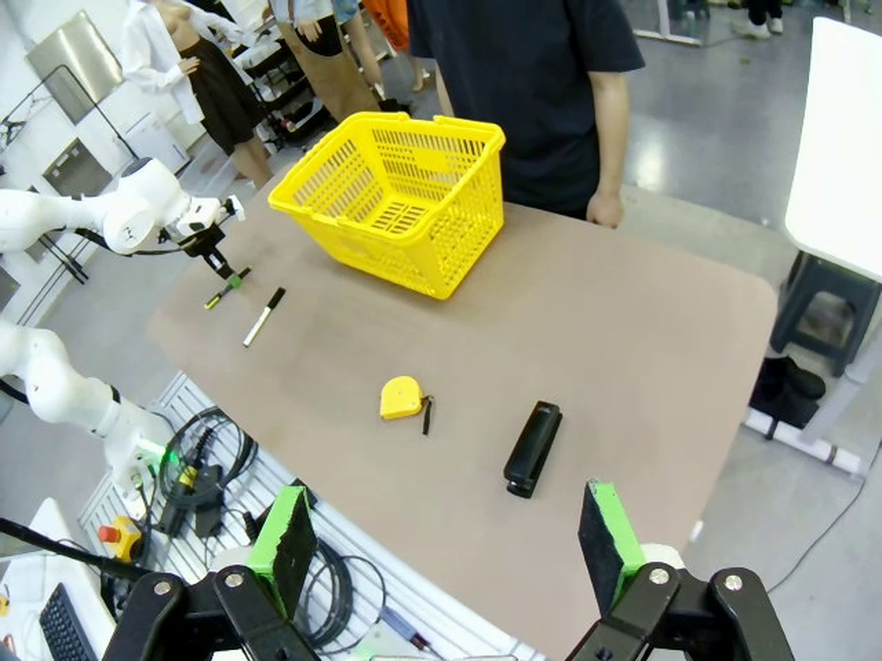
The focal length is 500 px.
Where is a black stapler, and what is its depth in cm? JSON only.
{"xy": [525, 464], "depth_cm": 56.8}
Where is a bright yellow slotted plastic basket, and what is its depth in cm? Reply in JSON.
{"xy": [396, 193], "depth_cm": 97.3}
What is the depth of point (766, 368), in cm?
138.1
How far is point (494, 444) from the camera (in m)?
0.65
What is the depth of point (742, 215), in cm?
182.0
